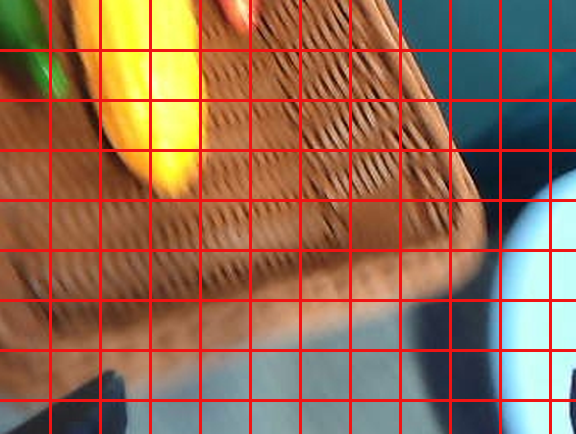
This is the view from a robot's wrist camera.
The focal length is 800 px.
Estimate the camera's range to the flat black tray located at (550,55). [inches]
About 18.1in.
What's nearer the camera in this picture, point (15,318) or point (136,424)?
Point (15,318).
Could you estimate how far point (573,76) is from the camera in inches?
About 18.1in.
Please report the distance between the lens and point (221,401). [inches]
About 12.4in.
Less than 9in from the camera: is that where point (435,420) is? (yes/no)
No.
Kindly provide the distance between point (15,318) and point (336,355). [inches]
About 5.4in.
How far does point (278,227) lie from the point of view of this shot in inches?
About 13.5in.
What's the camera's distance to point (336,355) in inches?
About 13.4in.
